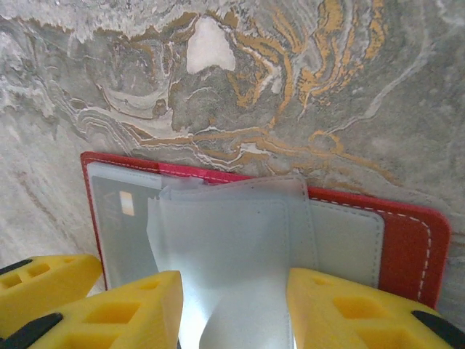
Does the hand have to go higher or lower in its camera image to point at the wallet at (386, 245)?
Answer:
up
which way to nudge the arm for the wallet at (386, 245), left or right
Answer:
right
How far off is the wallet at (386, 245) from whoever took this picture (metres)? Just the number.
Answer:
0.076
